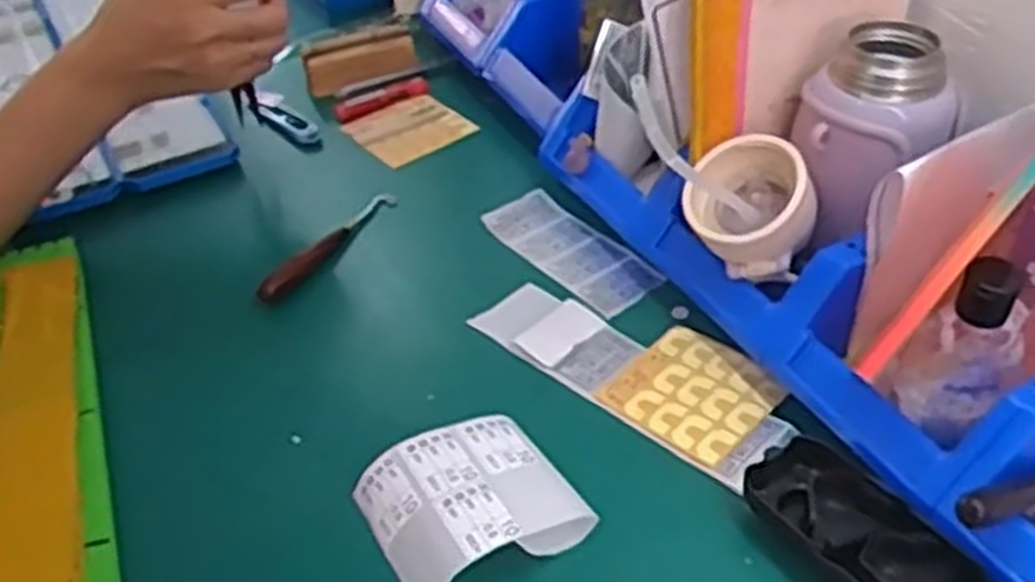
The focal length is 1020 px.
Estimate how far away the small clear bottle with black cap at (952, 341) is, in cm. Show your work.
Edges: (1027, 270), (911, 422)
Actual size ≈ 8.9 cm
Size in the image = √((1027 − 911)² + (422 − 270)²) = 191 px
Distance = focal length × actual size / size in the image = 1020 × 8.9 / 191 = 47.5 cm
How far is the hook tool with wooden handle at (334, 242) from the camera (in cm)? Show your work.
Edges: (259, 298), (391, 195)
Actual size ≈ 11.1 cm
Size in the image = √((391 − 259)² + (298 − 195)²) = 167 px
Distance = focal length × actual size / size in the image = 1020 × 11.1 / 167 = 67.8 cm
